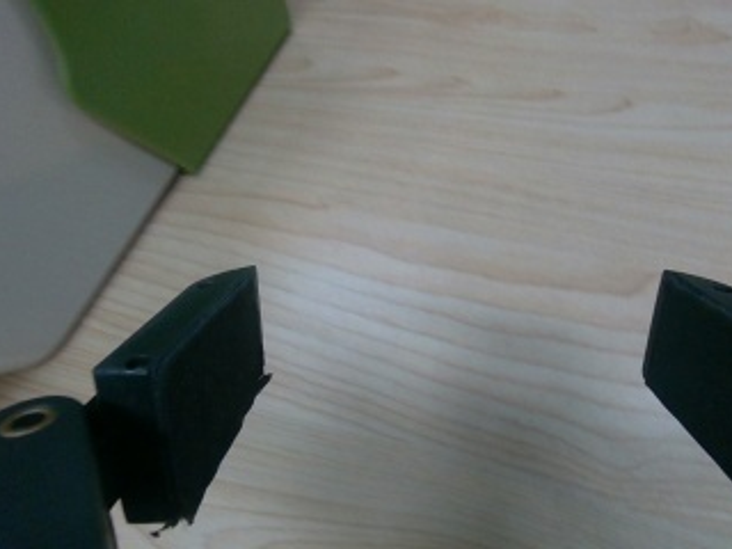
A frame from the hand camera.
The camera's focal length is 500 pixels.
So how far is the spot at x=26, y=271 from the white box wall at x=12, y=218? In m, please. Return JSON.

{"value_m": 0.019}

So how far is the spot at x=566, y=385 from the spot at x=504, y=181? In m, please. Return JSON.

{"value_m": 0.092}

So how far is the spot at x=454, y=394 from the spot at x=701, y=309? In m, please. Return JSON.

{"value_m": 0.101}

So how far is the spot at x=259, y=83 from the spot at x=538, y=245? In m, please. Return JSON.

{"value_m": 0.173}

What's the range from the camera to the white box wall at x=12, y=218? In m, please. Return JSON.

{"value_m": 0.164}

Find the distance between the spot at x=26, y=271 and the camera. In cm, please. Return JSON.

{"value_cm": 17.3}

